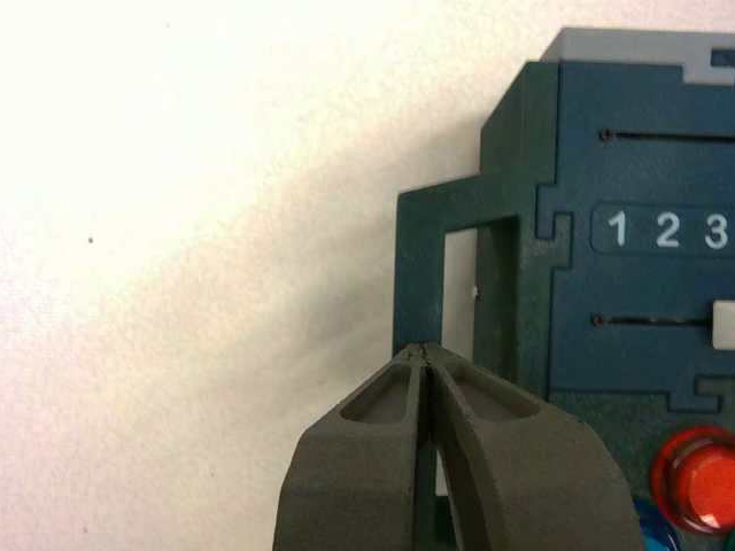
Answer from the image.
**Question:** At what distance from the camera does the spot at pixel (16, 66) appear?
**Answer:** 24.2cm

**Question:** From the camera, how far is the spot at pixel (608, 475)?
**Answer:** 7.0cm

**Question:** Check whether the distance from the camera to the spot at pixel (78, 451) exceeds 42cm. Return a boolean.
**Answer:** false

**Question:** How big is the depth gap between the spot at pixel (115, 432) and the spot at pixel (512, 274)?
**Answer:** 8.9cm

